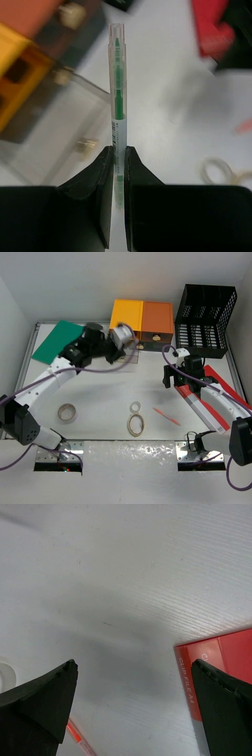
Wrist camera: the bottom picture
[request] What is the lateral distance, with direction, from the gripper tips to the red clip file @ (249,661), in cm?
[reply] 12.0cm right.
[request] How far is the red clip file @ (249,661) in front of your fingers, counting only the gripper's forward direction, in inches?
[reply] About 1.4in.
